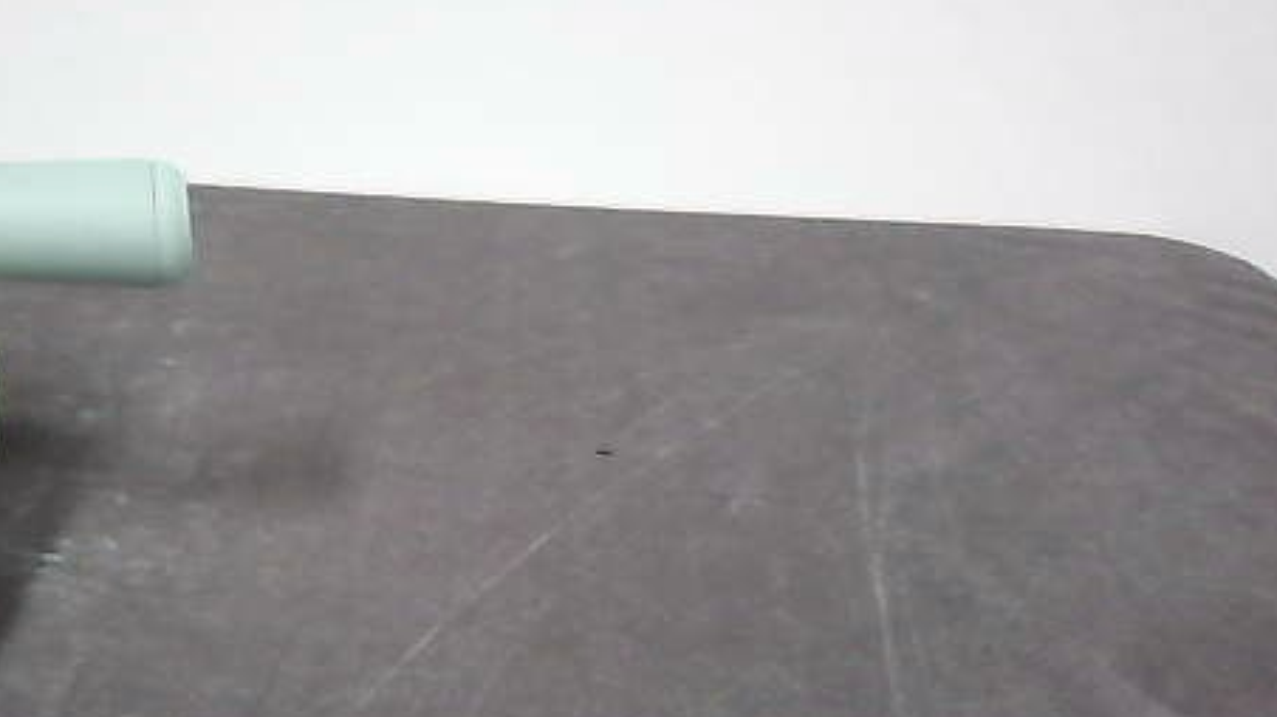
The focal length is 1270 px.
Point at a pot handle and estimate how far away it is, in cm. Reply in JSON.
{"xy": [63, 218], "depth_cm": 31.1}
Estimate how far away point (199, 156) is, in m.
0.708
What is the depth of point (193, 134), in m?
0.702
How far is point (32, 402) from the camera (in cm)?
47.0
